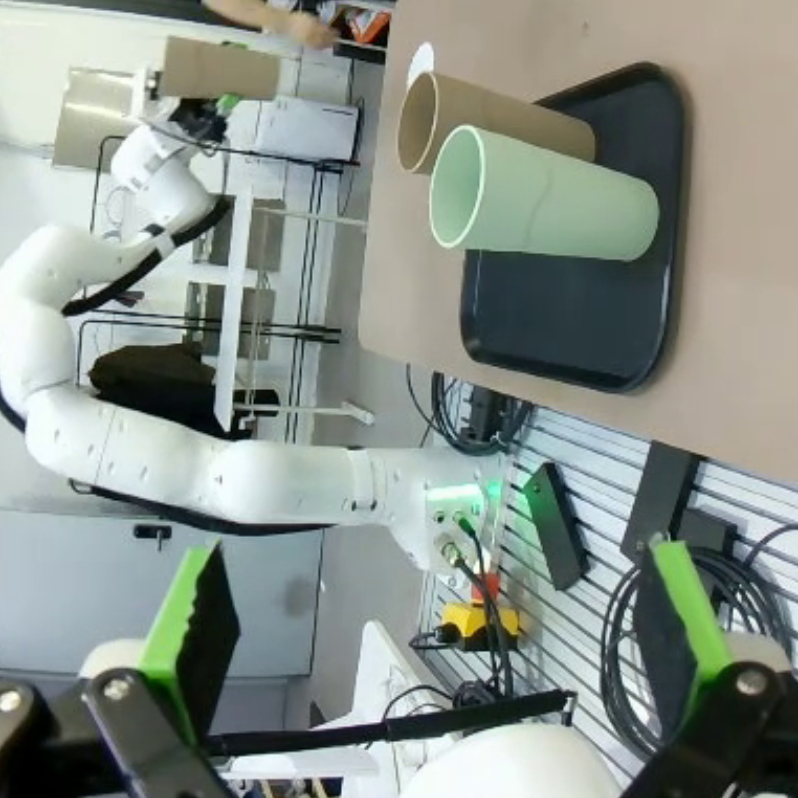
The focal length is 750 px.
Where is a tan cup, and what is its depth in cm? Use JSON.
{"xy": [438, 105], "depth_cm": 55.6}
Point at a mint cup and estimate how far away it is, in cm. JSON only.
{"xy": [512, 195], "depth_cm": 48.4}
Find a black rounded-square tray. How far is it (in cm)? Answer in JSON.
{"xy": [583, 321], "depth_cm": 62.9}
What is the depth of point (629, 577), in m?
0.744
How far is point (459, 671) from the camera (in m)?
1.041
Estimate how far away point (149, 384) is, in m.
3.971
